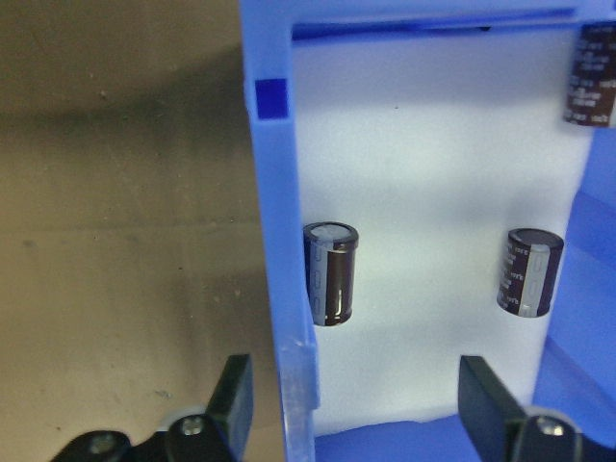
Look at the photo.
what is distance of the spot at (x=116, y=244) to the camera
Approximately 0.262 m.
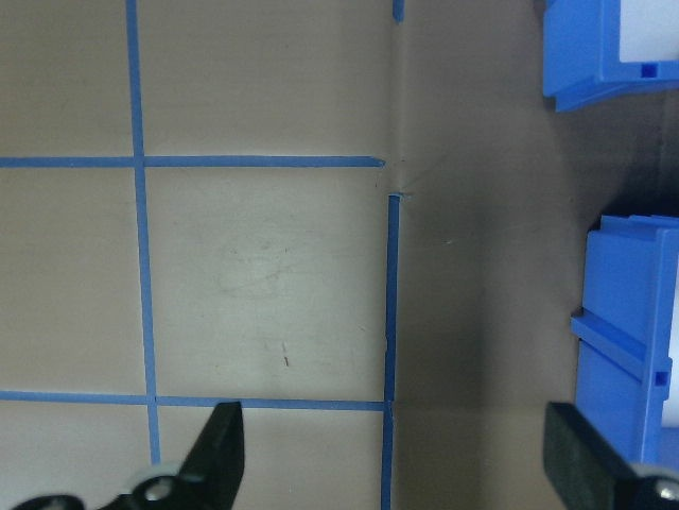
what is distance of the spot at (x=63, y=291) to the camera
Approximately 0.486 m.
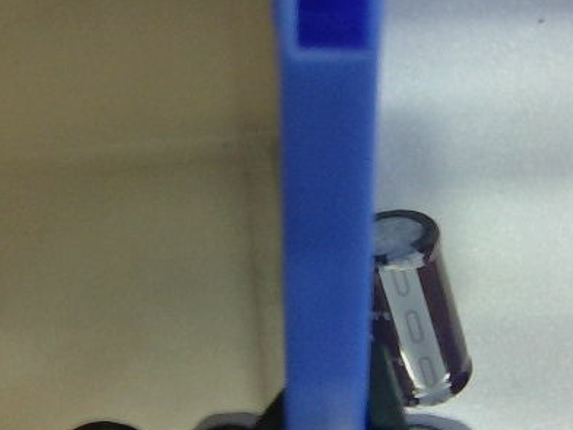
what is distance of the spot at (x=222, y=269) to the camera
Approximately 0.275 m.
